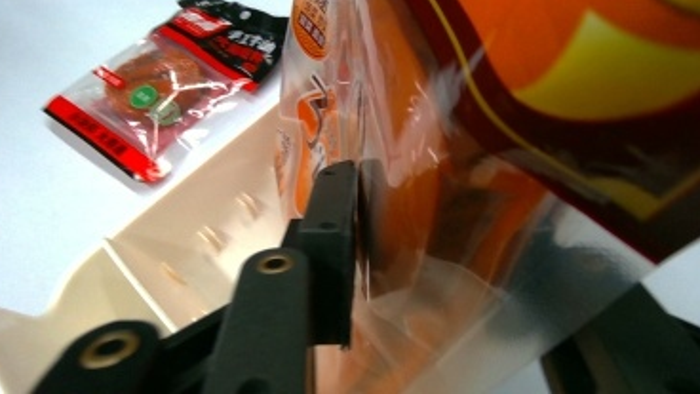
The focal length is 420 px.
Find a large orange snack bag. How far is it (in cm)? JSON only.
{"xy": [535, 84], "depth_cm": 4.4}
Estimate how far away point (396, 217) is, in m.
0.072
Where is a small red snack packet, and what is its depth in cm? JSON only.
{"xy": [132, 107], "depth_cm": 26.3}
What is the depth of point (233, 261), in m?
0.215
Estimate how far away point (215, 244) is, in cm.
21.2
